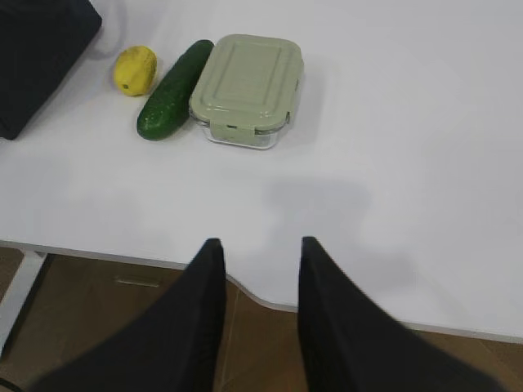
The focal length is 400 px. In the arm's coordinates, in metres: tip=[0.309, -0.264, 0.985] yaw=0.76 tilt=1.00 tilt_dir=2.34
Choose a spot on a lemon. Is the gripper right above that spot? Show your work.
Lemon: pixel (135, 71)
Going straight down, the gripper lands at: (258, 372)
Error right in the image ≈ -0.140 m
Error up in the image ≈ 0.316 m
Image right, in the arm's axes = (cos(yaw), sin(yaw)) = (cos(0.76), sin(0.76)) = (0.725, 0.689)
Image up, in the arm's axes = (-sin(yaw), cos(yaw)) = (-0.689, 0.725)
Move = error right × image right + error up × image up = -0.140 × (0.725, 0.689) + 0.316 × (-0.689, 0.725) = (-0.319, 0.133) m
New position = tip + move = (0.309, -0.264) + (-0.319, 0.133) = (-0.010, -0.131) m
Distance to move = √((-0.319)² + 0.133²) = 0.346 m
Lined up (within 0.02 m)? 0.346 ≥ 0.02, so no
